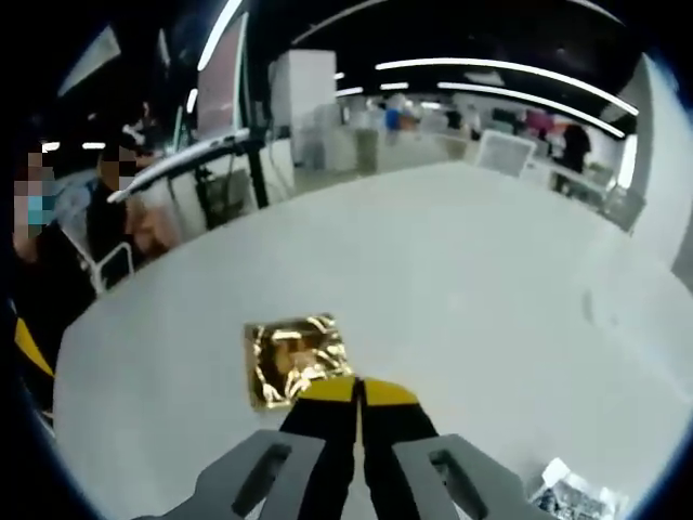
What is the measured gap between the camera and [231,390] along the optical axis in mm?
113

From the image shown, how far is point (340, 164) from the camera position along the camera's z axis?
3.112m

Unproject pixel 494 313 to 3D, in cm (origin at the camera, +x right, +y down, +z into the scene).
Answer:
(10.6, 3.4, 15.8)

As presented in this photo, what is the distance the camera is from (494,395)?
0.345 ft

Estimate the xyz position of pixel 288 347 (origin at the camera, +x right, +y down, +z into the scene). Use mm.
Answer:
(-47, 50, 141)

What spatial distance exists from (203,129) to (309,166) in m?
3.432

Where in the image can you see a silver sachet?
(572, 501)

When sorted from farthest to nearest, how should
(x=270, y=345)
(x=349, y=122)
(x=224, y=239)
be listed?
(x=349, y=122), (x=224, y=239), (x=270, y=345)

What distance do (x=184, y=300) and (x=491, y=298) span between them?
0.932 ft

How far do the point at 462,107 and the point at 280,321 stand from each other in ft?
16.440

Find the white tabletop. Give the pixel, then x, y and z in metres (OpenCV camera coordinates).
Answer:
[486,282], at (0.116, 0.010, 0.188)

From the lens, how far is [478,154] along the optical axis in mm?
1129

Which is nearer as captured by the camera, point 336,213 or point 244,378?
point 244,378

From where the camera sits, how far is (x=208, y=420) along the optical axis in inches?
3.68

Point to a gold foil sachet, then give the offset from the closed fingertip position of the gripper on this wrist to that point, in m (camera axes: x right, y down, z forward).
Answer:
(293,358), offset (-0.053, 0.000, 0.006)

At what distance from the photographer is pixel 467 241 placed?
24.8cm

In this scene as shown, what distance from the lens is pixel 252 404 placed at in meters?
0.108

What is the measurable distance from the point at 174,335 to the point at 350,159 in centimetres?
329.6

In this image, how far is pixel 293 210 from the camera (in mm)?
333

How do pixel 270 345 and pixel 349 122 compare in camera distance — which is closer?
pixel 270 345
